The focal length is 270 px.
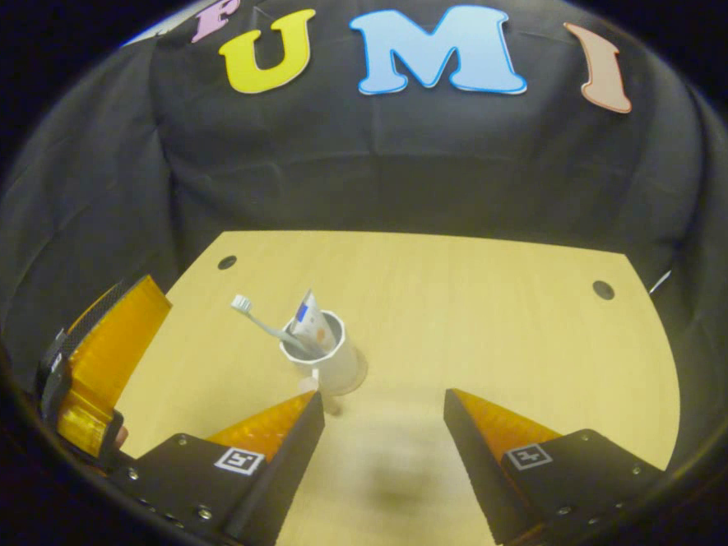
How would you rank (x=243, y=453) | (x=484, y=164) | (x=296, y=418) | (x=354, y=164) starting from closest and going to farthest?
1. (x=243, y=453)
2. (x=296, y=418)
3. (x=484, y=164)
4. (x=354, y=164)

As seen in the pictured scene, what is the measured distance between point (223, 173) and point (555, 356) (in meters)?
1.009

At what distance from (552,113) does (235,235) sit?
3.002 feet

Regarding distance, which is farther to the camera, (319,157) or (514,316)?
(319,157)

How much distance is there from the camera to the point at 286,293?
1.704ft

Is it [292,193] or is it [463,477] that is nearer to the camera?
[463,477]

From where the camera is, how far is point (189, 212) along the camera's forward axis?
79.7cm

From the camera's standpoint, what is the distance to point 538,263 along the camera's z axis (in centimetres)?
48.0

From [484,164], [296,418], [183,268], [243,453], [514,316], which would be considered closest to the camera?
[243,453]

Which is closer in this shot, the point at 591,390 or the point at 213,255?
the point at 591,390

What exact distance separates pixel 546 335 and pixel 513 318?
0.068 meters

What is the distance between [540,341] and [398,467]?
30.4 cm

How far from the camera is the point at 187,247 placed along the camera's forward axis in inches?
33.43

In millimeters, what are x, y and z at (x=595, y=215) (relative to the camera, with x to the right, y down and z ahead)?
(565, -172, 450)

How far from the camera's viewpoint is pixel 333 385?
0.312 m

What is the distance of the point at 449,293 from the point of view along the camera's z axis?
1.508 feet

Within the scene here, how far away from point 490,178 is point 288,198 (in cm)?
56.5

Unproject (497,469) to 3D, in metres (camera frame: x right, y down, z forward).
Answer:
(0.047, 0.081, 0.060)

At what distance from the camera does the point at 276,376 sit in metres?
0.375

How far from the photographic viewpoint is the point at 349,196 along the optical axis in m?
0.691

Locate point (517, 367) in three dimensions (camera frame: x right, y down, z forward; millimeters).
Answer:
(226, 158, 320)

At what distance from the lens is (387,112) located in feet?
1.625

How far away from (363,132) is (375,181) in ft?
0.484
